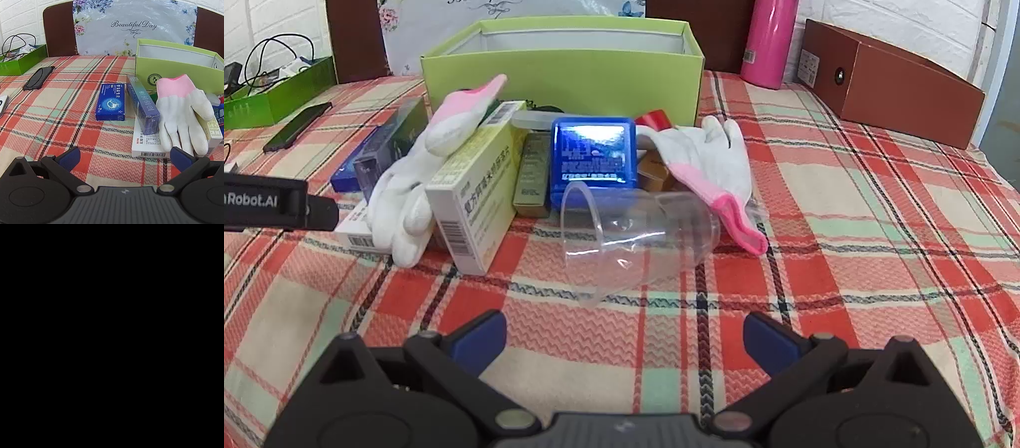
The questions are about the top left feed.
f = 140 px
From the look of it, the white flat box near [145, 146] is 198 millimetres from the camera.
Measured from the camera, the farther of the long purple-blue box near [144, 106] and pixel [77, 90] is pixel [77, 90].
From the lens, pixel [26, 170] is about 71 millimetres away.
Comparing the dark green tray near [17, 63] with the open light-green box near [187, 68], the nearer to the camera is the open light-green box.
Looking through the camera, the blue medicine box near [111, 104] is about 277 millimetres away.
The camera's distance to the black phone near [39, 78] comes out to 412 millimetres.
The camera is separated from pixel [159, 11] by 396 millimetres.
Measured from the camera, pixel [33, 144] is 232 millimetres away.
